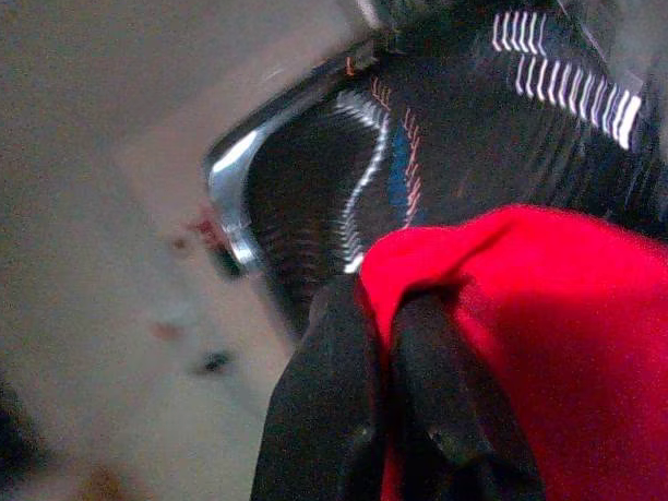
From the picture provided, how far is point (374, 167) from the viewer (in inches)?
21.30

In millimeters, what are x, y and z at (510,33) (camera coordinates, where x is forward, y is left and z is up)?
(488, -196, 242)

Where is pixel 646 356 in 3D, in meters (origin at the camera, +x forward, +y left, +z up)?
(0.075, -0.053, -0.018)

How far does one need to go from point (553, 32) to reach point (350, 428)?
55.6 centimetres

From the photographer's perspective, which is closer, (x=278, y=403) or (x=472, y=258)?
(x=278, y=403)

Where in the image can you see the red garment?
[555, 336]

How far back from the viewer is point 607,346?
7.8 cm

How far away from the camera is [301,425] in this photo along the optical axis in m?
0.058

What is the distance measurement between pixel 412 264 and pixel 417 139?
478mm

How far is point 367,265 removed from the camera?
8.6cm

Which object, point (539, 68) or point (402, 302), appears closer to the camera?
point (402, 302)

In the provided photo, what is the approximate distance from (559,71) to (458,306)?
50.6 cm

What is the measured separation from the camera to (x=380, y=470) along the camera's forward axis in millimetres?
59

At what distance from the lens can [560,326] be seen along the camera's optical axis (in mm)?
82

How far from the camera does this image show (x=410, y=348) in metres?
0.068

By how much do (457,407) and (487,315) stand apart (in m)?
0.032

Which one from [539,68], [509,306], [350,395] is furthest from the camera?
[539,68]

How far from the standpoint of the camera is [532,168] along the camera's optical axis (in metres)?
0.509
